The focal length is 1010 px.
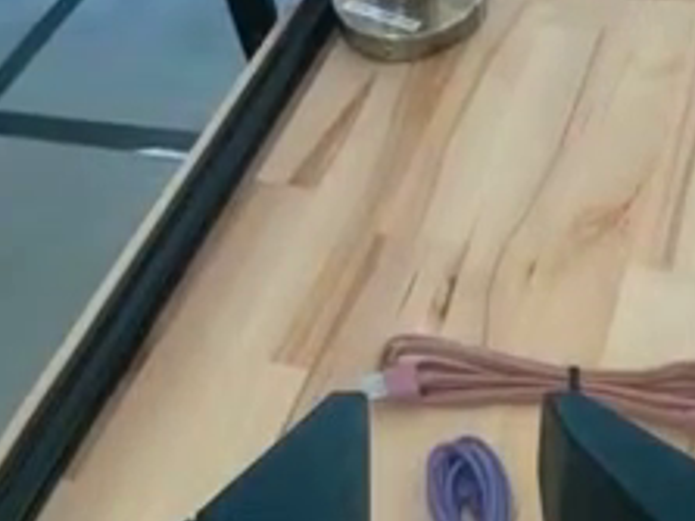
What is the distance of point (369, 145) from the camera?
58.7 cm

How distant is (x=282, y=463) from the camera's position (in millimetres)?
86

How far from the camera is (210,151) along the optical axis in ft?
1.936

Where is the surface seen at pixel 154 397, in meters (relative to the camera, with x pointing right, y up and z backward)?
(-0.094, -0.067, -0.495)

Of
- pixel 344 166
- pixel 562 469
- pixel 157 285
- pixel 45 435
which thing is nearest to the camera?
pixel 562 469

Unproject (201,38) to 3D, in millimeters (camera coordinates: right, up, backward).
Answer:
(-334, 505, -2323)

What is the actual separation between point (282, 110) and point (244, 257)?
12.0 cm

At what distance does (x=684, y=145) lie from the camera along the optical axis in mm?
530

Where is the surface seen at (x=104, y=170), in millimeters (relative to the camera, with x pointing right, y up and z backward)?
(-493, 183, -2068)

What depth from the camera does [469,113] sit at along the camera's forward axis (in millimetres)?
585

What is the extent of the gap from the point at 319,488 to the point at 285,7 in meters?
0.628

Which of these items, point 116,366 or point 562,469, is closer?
point 562,469

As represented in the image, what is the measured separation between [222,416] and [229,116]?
0.205 m

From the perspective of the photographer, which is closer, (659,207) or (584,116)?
(659,207)

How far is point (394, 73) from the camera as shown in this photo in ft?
2.052

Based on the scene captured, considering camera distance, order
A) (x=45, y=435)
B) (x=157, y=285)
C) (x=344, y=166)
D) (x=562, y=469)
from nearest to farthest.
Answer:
(x=562, y=469), (x=45, y=435), (x=157, y=285), (x=344, y=166)

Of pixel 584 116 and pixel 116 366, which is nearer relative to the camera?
pixel 116 366

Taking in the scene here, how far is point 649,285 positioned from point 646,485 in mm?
410

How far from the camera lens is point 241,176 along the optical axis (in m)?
0.592

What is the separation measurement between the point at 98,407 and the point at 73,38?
210.5 centimetres

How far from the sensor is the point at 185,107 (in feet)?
7.067

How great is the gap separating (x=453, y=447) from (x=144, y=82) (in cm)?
195.1

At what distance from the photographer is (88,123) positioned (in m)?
2.194
